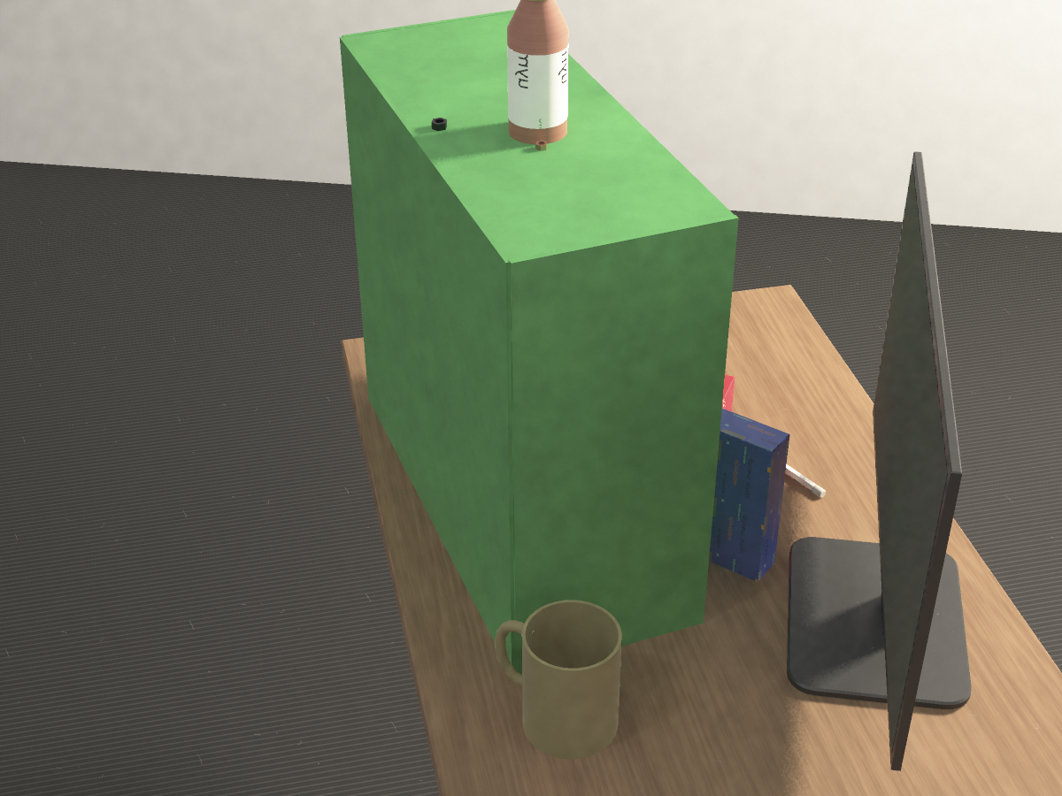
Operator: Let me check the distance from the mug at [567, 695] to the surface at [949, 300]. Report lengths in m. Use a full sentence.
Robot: The straight-line distance between the mug at [567, 695] and the surface at [949, 300] is 2.60m.
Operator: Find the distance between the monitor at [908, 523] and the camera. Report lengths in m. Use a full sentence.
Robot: Looking through the camera, the monitor at [908, 523] is about 1.27m away.
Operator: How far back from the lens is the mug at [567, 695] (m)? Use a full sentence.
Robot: From the lens, the mug at [567, 695] is about 1.31m away.
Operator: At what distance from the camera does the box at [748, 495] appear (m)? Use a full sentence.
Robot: The box at [748, 495] is at a depth of 1.49m.
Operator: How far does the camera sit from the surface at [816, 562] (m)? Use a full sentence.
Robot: The surface at [816, 562] appears at a camera distance of 1.56m.
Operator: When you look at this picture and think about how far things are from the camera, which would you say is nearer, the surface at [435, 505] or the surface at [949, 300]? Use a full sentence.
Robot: Of the surface at [949, 300] and the surface at [435, 505], the one nearer the lens is the surface at [435, 505].
